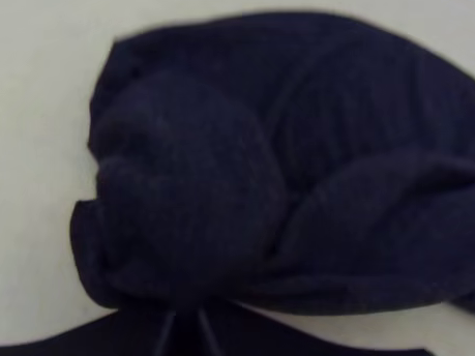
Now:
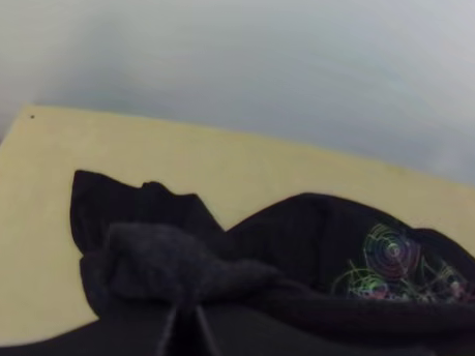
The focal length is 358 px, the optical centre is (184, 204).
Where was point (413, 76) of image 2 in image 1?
out of view
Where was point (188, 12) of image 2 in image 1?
out of view
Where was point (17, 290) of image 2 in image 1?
out of view
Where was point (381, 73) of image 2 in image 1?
out of view
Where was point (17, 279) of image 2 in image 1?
out of view
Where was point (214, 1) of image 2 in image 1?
out of view
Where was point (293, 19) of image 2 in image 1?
out of view
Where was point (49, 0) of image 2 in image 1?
out of view
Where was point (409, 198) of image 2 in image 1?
[454, 5]
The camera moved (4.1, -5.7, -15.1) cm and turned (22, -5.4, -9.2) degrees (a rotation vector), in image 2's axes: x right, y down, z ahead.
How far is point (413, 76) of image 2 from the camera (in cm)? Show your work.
Same point in image 1: out of view, so can't triangulate
Depth ≈ 46.4 cm
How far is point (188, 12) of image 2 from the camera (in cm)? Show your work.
Same point in image 1: out of view, so can't triangulate
Depth ≈ 43.9 cm
